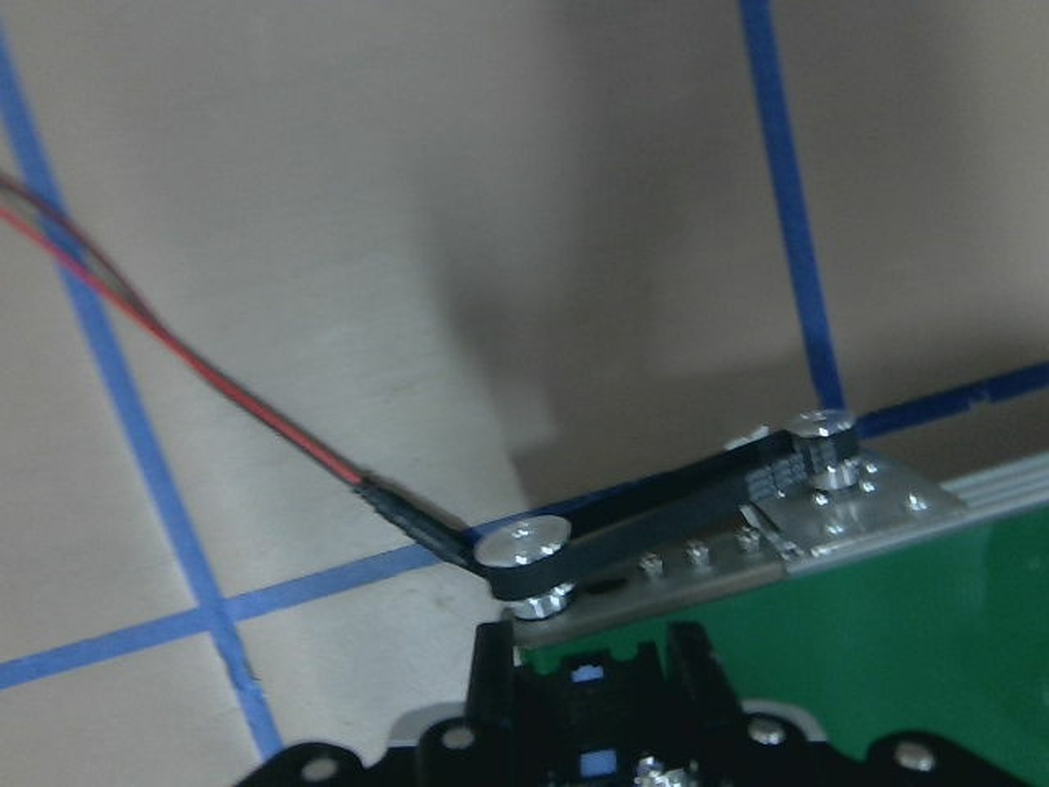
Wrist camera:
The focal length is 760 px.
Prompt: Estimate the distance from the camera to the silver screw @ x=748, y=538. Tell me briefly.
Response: 218 millimeters.

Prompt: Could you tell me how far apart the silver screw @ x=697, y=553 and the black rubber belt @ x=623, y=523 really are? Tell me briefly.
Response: It comes to 24 millimeters.

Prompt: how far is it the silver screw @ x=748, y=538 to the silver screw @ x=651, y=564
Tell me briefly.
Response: 29 millimeters or so.

